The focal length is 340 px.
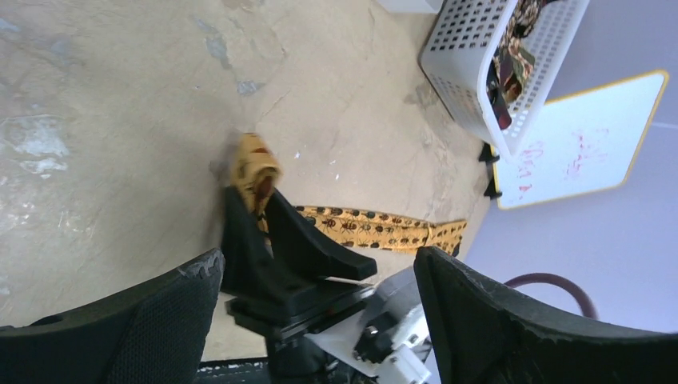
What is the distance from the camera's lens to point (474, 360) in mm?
95

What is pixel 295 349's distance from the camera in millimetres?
218

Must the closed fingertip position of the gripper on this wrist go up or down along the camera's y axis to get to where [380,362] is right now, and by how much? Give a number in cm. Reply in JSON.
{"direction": "down", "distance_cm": 6.0}

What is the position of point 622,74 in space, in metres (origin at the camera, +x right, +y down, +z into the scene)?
(0.557, -0.243, 0.679)

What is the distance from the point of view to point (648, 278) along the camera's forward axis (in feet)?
2.372

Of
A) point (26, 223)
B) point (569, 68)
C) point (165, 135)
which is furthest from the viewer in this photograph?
point (569, 68)

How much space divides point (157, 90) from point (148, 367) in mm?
193

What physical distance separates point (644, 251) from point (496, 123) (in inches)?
23.79

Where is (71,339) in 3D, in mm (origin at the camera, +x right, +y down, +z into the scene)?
(-51, 27, 64)

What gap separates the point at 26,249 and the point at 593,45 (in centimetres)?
86.8

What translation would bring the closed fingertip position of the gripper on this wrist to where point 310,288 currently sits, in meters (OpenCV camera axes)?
(-0.012, 0.030, 0.055)

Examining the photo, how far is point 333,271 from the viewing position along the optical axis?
242 millimetres

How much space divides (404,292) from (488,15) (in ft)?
1.074

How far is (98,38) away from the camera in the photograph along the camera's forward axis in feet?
0.639

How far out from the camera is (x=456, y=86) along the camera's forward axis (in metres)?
0.405

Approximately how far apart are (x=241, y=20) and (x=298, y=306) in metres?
0.207

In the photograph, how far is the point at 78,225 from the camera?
0.219m

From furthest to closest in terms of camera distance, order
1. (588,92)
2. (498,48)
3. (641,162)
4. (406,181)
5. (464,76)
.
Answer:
(641,162), (588,92), (406,181), (498,48), (464,76)

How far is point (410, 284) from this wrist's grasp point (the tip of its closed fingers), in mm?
60

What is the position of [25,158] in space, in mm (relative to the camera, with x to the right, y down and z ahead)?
(-177, -20, 189)

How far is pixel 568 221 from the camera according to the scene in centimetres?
83.6

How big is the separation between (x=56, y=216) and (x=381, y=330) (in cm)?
20.7

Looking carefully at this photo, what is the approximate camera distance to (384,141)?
442mm

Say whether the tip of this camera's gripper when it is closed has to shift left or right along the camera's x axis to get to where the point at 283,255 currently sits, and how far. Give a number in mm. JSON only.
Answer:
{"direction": "left", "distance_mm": 40}

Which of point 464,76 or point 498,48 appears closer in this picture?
point 464,76

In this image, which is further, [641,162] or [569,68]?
[641,162]
